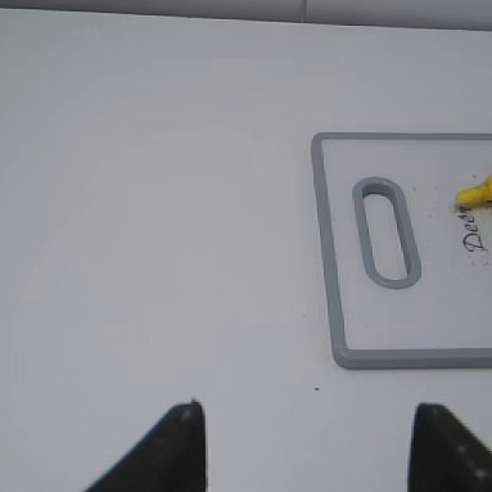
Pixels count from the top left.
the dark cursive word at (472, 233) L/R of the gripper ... Right.
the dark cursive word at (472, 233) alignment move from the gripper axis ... 12.6 centimetres to the right, 5.5 centimetres down.
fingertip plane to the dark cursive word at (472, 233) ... 35.0 centimetres.
